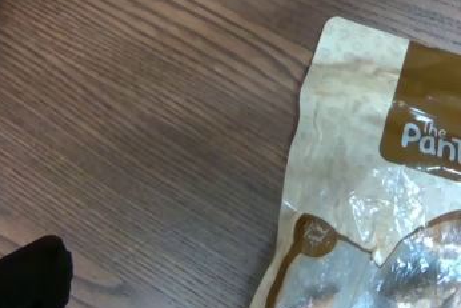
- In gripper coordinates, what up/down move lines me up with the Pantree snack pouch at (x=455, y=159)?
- down: 0.035 meters
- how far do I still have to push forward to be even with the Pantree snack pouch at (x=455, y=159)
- 0.097 meters
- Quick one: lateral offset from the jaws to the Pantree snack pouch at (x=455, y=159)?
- right: 0.075 meters
